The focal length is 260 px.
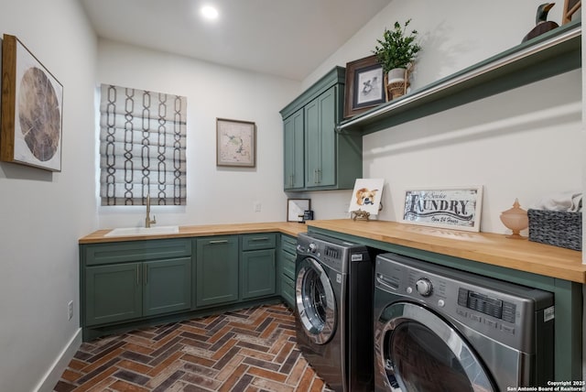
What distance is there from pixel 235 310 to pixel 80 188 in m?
1.89

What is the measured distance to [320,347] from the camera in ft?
5.71

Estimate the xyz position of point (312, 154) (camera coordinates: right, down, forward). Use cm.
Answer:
(22, -46, 282)

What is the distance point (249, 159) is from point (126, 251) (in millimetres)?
1721

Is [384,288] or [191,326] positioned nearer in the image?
[384,288]

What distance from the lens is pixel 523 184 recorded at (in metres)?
1.39

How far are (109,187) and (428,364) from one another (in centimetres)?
307

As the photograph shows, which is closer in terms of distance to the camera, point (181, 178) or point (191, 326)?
point (191, 326)

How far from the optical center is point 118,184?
8.93 feet

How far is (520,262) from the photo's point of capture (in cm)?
88

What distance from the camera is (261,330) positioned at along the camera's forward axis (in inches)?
94.7

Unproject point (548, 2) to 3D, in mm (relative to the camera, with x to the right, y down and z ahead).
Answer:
(1305, -991, 1313)

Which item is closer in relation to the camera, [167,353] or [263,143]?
[167,353]

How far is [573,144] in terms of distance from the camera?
3.98 ft

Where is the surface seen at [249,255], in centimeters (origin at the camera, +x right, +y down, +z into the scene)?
(-47, 65, 279)

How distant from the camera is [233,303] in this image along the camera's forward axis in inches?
109

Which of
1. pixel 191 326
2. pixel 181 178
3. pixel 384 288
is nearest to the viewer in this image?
pixel 384 288

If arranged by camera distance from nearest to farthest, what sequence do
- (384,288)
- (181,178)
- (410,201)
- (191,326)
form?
(384,288) < (410,201) < (191,326) < (181,178)

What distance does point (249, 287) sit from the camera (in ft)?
9.19

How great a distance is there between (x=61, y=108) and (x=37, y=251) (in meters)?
1.00

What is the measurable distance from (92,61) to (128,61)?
37 cm

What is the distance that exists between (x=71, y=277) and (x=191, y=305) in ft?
3.33

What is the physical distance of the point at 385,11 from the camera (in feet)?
7.55
